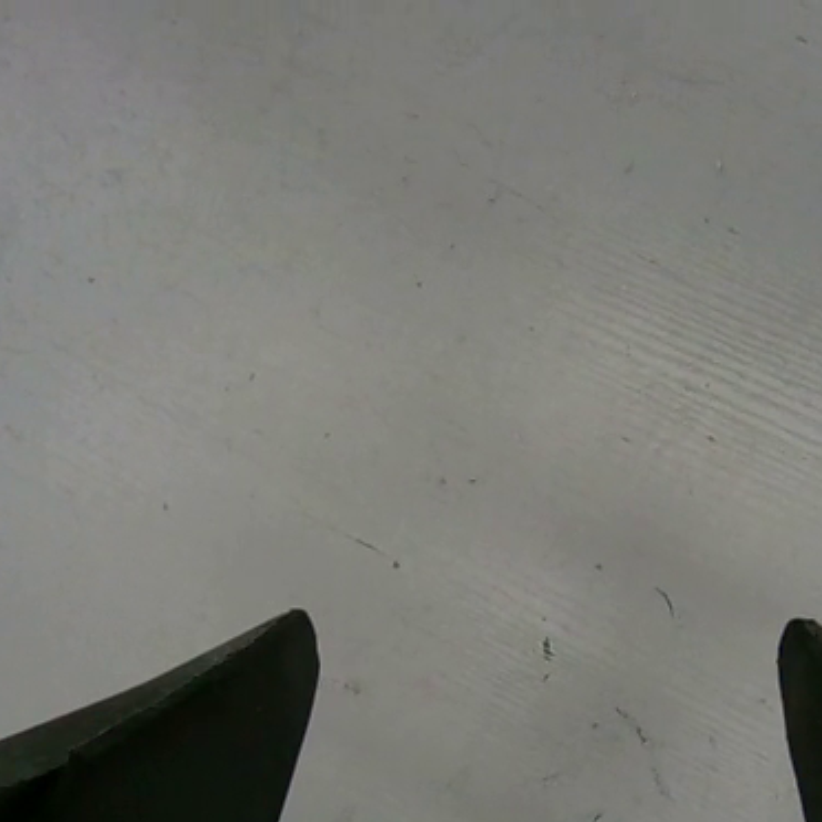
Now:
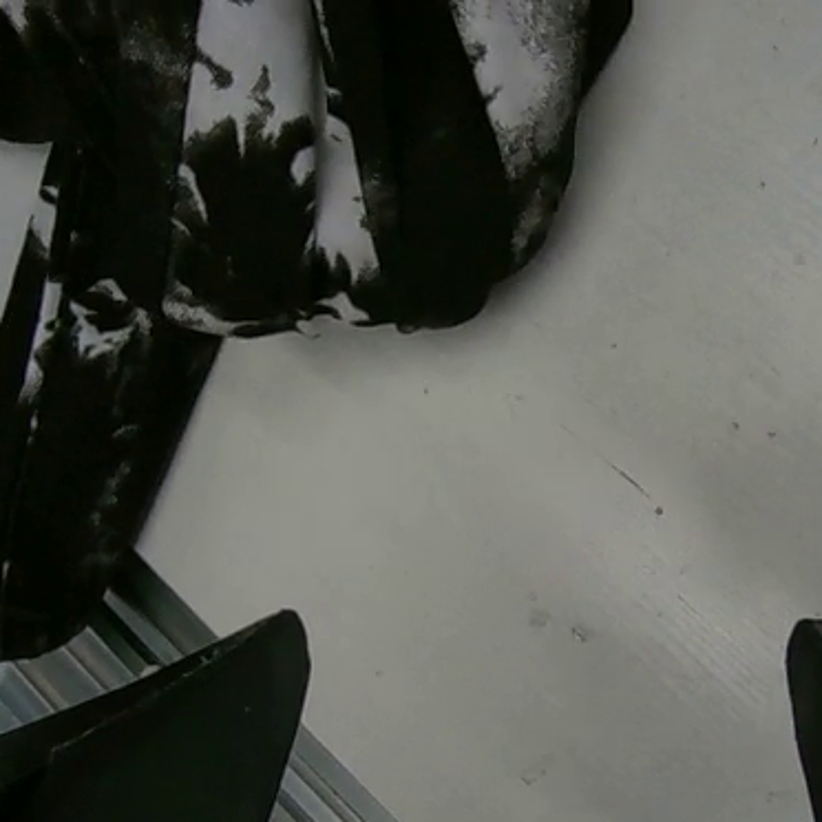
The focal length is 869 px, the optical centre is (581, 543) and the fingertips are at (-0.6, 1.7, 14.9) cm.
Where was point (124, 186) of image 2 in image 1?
out of view
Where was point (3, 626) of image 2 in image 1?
out of view
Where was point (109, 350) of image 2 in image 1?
out of view
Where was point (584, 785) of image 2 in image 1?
[387, 821]
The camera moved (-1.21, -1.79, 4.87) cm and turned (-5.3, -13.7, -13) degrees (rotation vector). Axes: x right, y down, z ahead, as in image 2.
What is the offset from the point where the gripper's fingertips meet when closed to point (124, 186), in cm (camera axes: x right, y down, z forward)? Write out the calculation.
Same point in image 1: out of view, so can't triangulate
Estimated depth ≈ 21.4 cm
Right of the camera ≈ -11.4 cm
Down from the camera ≈ -8.9 cm
Offset = (right, down, depth) − fingertips = (-11.4, -8.9, 21.4) − (-0.6, 1.7, 14.9) = (-10.8, -10.6, 6.5) cm
Between the fingers? no
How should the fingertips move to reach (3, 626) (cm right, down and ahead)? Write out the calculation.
Same point in image 1: out of view, so can't triangulate
Estimated depth ≈ 31.4 cm
Right of the camera ≈ -21.2 cm
Down from the camera ≈ 3.0 cm
Offset = (right, down, depth) − fingertips = (-21.2, 3.0, 31.4) − (-0.6, 1.7, 14.9) = (-20.6, 1.3, 16.5) cm
Between the fingers? no
